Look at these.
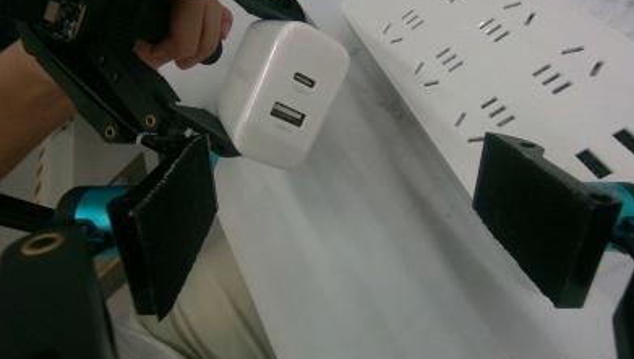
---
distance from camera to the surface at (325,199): 22 cm
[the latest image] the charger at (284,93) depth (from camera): 12 cm
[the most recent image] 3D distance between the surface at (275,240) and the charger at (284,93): 13 cm
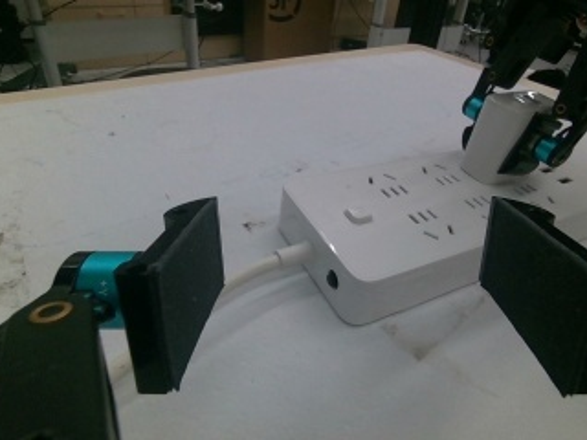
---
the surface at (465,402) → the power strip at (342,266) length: 7 cm
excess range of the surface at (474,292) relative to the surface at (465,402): 5 cm
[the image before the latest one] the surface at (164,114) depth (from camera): 15 cm
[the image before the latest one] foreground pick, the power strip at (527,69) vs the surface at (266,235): the power strip at (527,69)
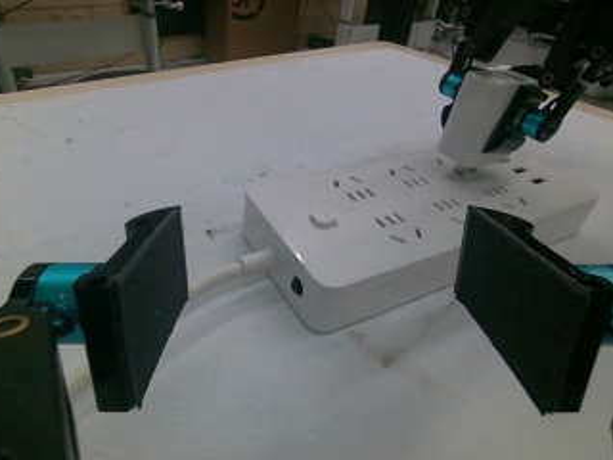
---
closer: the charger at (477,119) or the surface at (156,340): the surface at (156,340)
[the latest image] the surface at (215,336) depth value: 18 cm
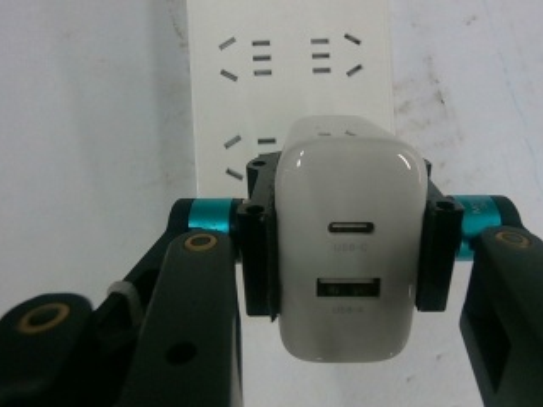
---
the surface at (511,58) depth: 18 cm
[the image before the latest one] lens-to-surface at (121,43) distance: 176 cm
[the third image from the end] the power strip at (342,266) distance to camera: 18 cm
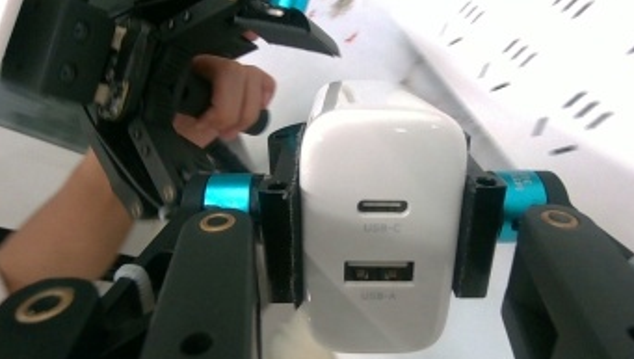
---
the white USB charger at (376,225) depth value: 9 cm
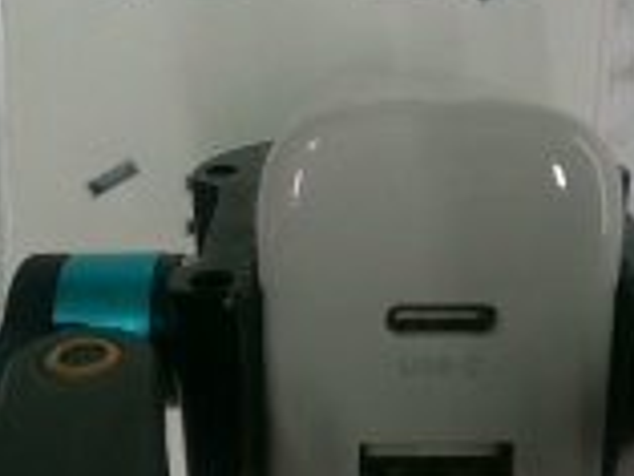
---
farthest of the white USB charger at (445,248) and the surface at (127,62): the surface at (127,62)
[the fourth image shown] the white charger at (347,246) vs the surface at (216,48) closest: the white charger at (347,246)
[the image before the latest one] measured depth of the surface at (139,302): 7 cm
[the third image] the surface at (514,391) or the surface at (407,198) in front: the surface at (514,391)
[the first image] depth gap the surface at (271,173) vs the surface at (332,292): 6 cm
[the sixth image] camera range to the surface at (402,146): 8 cm
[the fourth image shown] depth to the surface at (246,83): 16 cm
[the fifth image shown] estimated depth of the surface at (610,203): 12 cm
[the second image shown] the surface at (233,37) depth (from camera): 287 cm
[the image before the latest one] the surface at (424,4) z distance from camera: 22 cm
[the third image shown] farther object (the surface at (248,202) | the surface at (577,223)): the surface at (577,223)
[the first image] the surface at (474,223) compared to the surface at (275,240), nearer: the surface at (474,223)
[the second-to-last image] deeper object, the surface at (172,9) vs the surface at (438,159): the surface at (172,9)
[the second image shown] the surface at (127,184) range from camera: 26 cm
